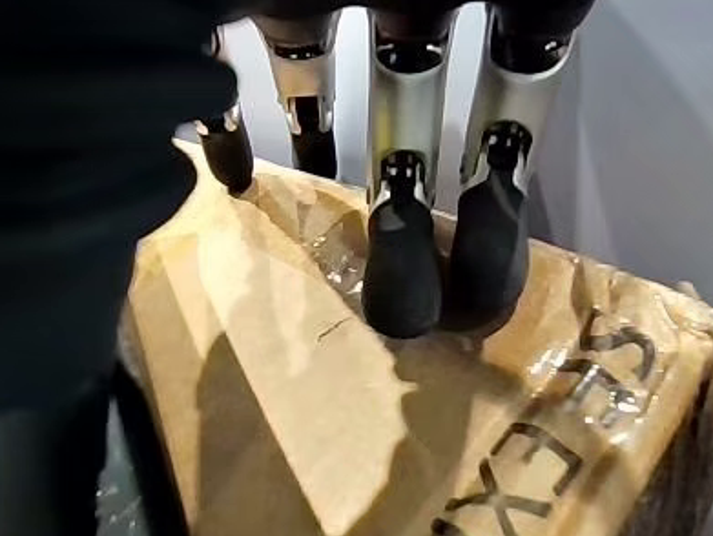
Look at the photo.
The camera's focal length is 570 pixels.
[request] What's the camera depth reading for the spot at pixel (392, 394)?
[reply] 11.7 cm
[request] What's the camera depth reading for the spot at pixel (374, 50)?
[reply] 11.2 cm
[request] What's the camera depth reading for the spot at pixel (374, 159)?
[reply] 12.5 cm
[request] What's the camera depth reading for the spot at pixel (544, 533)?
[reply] 9.3 cm
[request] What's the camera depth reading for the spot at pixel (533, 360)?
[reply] 11.2 cm
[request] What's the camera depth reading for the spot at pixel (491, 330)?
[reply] 11.8 cm
